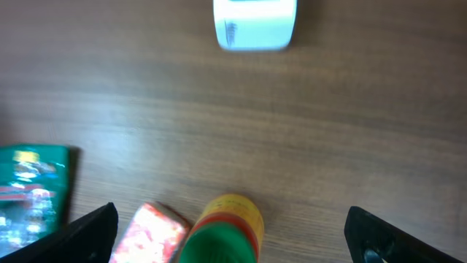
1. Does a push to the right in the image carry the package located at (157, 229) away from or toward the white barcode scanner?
toward
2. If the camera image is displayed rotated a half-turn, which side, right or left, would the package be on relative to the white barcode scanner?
right
